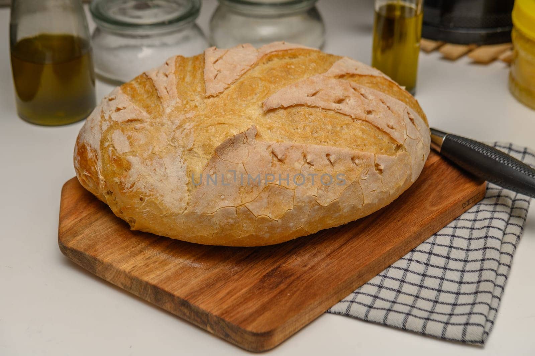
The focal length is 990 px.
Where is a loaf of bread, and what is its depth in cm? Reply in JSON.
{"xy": [251, 146], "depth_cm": 78.3}
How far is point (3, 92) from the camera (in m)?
1.09
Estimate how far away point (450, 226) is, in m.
0.85
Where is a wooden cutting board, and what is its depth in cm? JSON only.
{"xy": [260, 274], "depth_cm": 78.0}
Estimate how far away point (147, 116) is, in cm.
82.4
